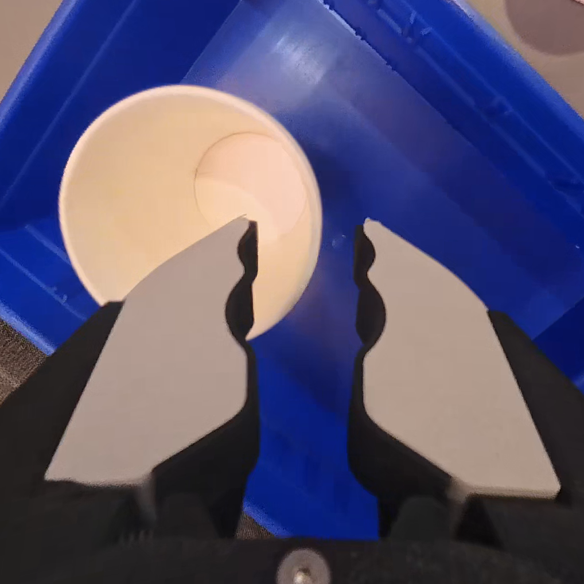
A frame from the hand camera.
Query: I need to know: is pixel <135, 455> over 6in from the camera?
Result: No
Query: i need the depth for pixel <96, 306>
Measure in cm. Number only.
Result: 24.2
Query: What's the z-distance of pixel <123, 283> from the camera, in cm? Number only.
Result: 17.2
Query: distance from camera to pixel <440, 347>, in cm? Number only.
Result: 8.4
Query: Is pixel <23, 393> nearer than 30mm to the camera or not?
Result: No
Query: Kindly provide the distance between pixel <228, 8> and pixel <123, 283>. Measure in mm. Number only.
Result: 166
